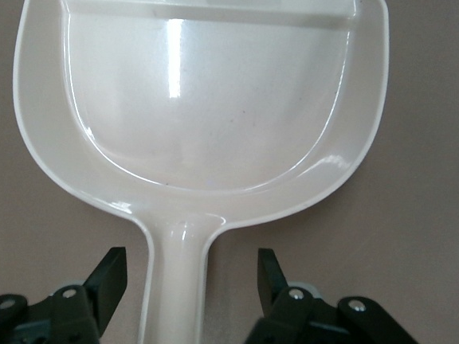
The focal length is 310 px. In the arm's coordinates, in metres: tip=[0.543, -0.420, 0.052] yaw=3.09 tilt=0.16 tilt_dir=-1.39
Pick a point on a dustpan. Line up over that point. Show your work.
Dustpan: at (198, 112)
Spot straight below the gripper: (191, 272)
Gap right in the picture ≈ 0.002 m
Gap up in the picture ≈ 0.096 m
Picture right, in the arm's axes = (cos(yaw), sin(yaw)) = (cos(3.09), sin(3.09)) = (-0.999, 0.052)
Picture up, in the arm's axes = (-sin(yaw), cos(yaw)) = (-0.052, -0.999)
Move = gap right * picture right + gap up * picture up = 0.002 * (-0.999, 0.052) + 0.096 * (-0.052, -0.999) = (-0.007, -0.096) m
Target = tip + move = (0.543, -0.420) + (-0.007, -0.096) = (0.536, -0.516) m
Length of the move = sqrt((-0.007)^2 + (-0.096)^2) = 0.096 m
Lined up already (within 0.02 m)? 0.096 >= 0.02, so no
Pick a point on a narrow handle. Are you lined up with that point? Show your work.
Narrow handle: at (173, 306)
Spot straight below the gripper: (191, 272)
Gap right in the picture ≈ -0.007 m
Gap up in the picture ≈ -0.012 m
Picture right, in the arm's axes = (cos(yaw), sin(yaw)) = (cos(3.09), sin(3.09)) = (-0.999, 0.052)
Picture up, in the arm's axes = (-sin(yaw), cos(yaw)) = (-0.052, -0.999)
Move = gap right * picture right + gap up * picture up = -0.007 * (-0.999, 0.052) + (-0.012) * (-0.052, -0.999) = (0.008, 0.012) m
Target = tip + move = (0.543, -0.420) + (0.008, 0.012) = (0.551, -0.408) m
Length of the move = sqrt(0.008^2 + 0.012^2) = 0.014 m
Lined up (within 0.02 m)? 0.014 < 0.02, so yes
